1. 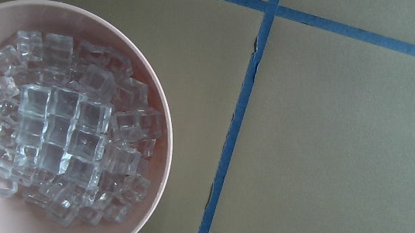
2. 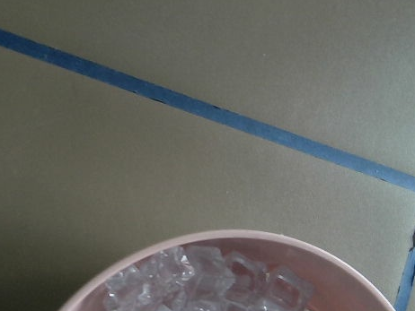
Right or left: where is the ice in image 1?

left

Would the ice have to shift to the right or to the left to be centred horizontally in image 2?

left

